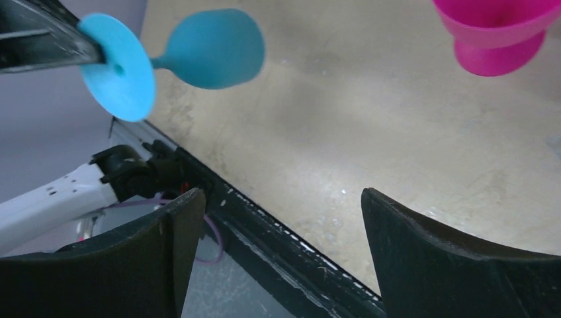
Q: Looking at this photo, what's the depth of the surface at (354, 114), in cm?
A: Roughly 37.6 centimetres
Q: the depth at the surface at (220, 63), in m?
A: Roughly 0.283 metres
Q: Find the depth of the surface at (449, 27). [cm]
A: Roughly 18.3 centimetres
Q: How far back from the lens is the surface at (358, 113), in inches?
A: Roughly 14.7 inches
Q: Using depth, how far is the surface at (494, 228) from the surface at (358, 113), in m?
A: Roughly 0.196 metres
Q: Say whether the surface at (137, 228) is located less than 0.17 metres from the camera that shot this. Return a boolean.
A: True
